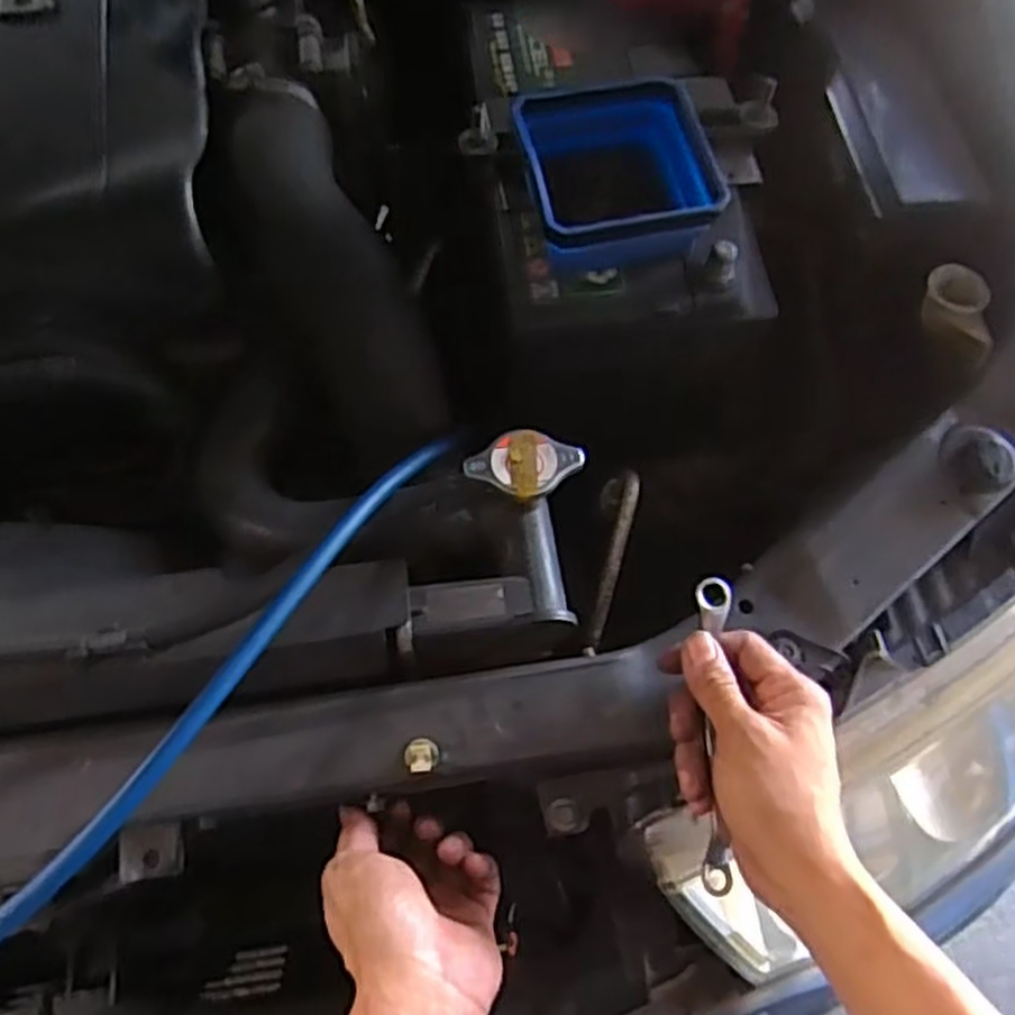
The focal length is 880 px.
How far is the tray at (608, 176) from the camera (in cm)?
55.1
